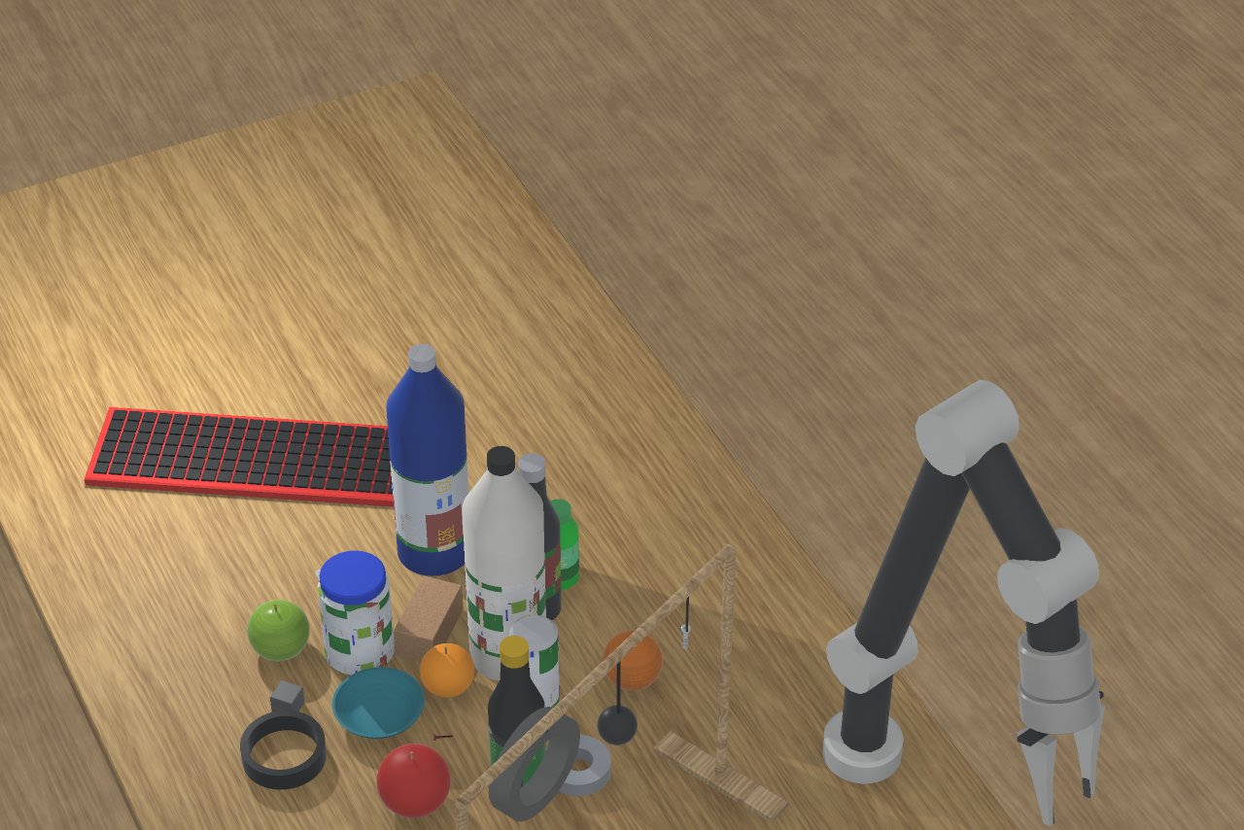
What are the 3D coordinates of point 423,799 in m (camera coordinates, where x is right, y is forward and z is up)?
(-0.210, 2.819, -0.407)

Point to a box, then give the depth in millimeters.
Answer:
(428, 617), 3019 millimeters

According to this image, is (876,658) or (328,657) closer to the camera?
(876,658)

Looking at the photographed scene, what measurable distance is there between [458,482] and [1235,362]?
6.466 ft

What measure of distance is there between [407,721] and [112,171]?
1.11 meters

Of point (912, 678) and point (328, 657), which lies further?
point (912, 678)

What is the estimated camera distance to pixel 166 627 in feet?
10.05

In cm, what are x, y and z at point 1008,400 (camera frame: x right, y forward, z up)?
(36.0, 248.4, 1.3)

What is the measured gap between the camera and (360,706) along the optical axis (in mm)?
2973

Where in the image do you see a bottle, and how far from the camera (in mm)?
[428, 466], 3003 mm

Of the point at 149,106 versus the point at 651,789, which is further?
the point at 149,106

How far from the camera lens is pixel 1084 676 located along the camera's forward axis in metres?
2.56

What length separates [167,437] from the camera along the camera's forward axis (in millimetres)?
3272

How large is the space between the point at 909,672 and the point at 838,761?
117.8 cm

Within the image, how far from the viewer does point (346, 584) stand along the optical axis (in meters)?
2.93

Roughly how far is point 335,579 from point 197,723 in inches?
8.84

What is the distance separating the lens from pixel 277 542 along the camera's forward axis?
3.16 meters

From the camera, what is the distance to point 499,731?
278.8 centimetres

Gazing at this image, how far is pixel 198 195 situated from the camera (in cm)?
365.1
